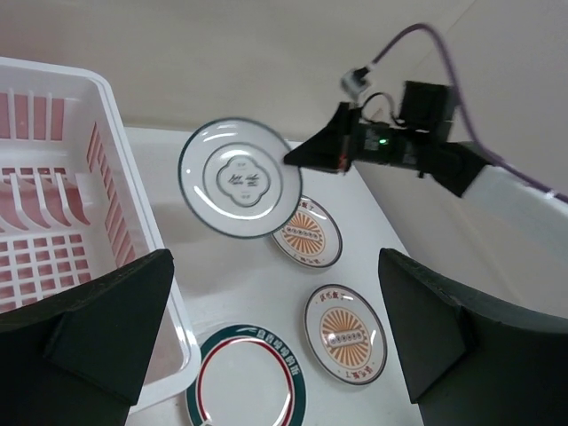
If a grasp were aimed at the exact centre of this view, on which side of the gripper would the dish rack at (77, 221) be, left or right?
left
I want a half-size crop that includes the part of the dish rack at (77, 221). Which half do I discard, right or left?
right
